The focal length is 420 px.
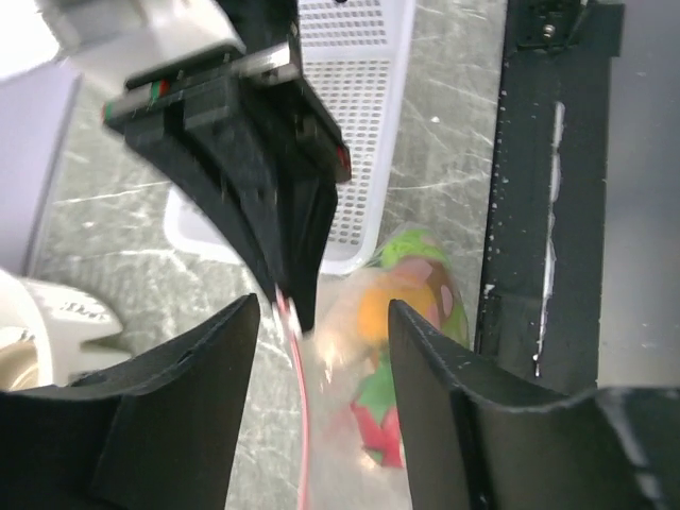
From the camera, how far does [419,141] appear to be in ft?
1.74

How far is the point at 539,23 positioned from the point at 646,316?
359 mm

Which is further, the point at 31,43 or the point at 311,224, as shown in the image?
the point at 311,224

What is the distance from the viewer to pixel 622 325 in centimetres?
43.2

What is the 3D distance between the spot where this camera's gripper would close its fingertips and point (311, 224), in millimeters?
73

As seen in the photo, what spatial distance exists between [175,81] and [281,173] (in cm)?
5.4

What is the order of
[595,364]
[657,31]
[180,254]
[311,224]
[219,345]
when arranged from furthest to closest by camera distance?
[180,254] > [657,31] > [595,364] > [311,224] > [219,345]

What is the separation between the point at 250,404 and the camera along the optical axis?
1.788 ft

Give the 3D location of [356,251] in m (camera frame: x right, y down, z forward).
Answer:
(0.023, -0.008, 0.532)

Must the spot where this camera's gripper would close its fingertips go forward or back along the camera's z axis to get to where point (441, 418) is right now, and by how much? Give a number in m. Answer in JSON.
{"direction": "back", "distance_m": 0.073}

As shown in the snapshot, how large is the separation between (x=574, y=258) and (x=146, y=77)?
45.1 centimetres

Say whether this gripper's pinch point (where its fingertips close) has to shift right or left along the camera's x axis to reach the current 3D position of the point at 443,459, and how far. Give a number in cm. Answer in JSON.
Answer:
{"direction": "right", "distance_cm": 2.5}

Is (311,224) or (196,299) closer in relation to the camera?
(311,224)

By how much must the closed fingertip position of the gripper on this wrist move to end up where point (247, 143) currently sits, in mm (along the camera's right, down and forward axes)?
(-28, -60, 5)

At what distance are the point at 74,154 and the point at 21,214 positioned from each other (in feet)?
0.45

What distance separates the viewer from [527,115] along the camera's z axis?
49.2 cm

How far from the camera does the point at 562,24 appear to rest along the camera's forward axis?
486 mm

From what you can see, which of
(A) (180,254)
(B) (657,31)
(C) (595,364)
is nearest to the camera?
(C) (595,364)

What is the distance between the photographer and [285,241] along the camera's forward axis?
0.606 feet

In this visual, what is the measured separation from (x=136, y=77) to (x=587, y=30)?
0.54 m

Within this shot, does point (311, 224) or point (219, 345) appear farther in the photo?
point (311, 224)

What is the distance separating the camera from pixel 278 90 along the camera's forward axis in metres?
0.17

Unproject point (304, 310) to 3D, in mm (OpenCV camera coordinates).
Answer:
(-17, 26, 205)

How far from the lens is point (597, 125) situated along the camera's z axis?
466 mm

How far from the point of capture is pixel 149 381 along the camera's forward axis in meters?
0.07

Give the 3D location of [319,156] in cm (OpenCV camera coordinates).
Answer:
(-0.9, -4.9, 20.2)

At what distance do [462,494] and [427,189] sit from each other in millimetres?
474
